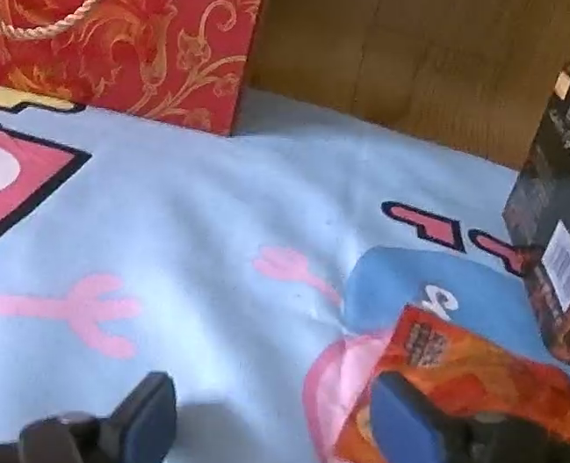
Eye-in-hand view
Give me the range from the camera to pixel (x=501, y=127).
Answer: ~15.7in
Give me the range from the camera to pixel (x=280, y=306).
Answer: ~8.1in
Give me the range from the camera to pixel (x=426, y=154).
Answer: ~13.4in
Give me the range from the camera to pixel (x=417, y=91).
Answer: ~15.4in
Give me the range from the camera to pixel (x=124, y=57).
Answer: ~11.2in
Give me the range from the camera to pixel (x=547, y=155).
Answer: ~10.7in
